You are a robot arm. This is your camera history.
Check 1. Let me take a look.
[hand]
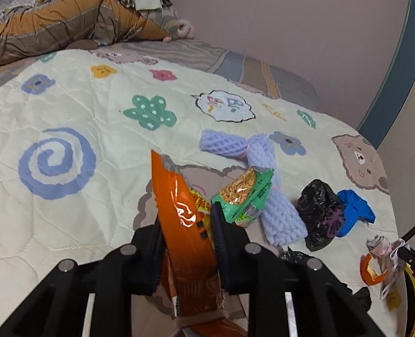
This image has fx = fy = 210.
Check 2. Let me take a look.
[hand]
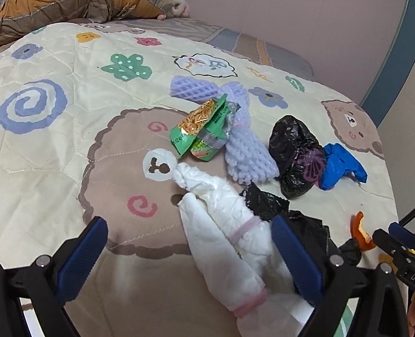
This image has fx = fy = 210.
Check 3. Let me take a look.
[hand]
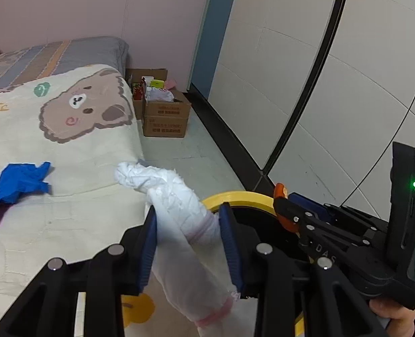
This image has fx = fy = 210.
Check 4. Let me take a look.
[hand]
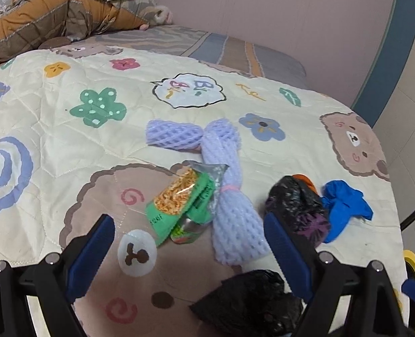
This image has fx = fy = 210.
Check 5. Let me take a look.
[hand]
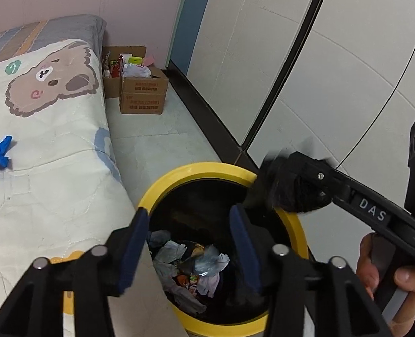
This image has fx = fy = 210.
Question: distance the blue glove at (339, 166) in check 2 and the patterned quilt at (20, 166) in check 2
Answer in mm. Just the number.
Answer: 384

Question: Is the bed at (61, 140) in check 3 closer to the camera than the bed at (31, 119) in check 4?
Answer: Nope.

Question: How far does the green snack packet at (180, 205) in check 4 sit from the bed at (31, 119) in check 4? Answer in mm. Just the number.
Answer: 269

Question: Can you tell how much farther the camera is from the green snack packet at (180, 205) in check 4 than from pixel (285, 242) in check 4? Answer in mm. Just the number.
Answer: 81

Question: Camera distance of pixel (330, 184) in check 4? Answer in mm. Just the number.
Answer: 268

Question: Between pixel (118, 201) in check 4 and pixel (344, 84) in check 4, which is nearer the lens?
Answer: pixel (118, 201) in check 4

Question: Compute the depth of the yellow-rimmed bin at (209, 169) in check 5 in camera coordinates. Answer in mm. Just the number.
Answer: 343

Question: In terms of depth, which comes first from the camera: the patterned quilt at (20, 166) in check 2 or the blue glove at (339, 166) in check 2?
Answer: patterned quilt

